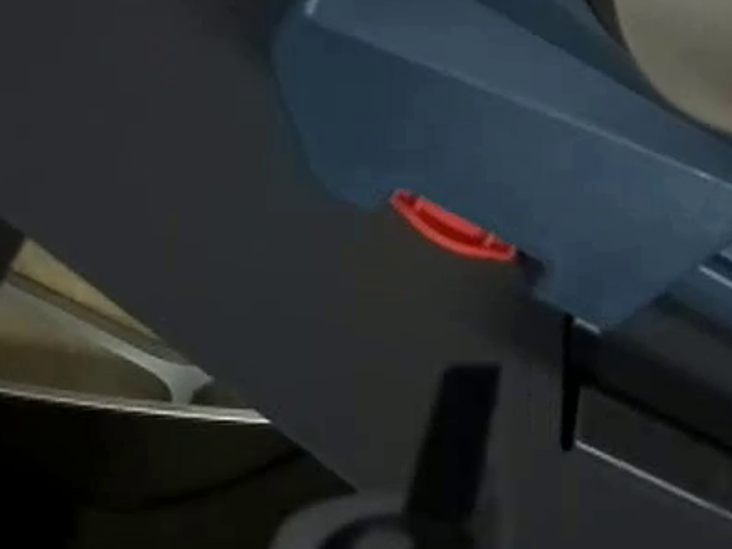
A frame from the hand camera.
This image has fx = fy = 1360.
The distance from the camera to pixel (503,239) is 34.8 cm.
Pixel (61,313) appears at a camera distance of 126.5 cm.
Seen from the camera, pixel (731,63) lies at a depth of 19.5 cm.
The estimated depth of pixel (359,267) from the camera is 44.0 cm.
